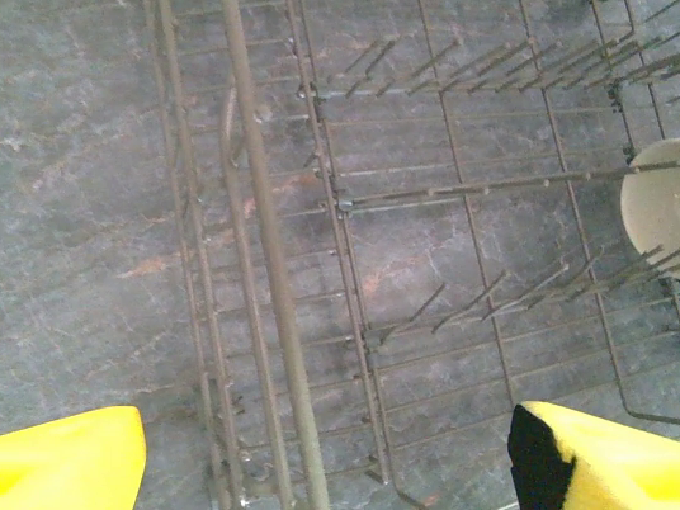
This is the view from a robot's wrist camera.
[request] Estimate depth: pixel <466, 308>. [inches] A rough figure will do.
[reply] 17
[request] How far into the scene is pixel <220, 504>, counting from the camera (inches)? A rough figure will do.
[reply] 13
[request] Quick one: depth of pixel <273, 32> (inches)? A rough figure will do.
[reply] 16
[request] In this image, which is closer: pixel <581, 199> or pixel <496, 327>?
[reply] pixel <496, 327>
